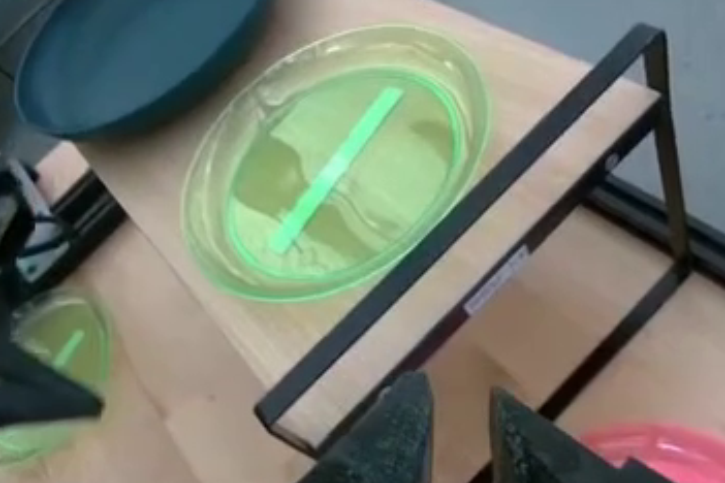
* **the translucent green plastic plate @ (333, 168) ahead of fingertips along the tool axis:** 22.2 centimetres
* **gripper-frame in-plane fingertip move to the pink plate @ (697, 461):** right: 14.3 centimetres; down: 14.3 centimetres
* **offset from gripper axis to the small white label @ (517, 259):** right: 4.1 centimetres; down: 2.8 centimetres
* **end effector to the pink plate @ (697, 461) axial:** 18.2 centimetres
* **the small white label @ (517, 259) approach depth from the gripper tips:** 15.5 centimetres
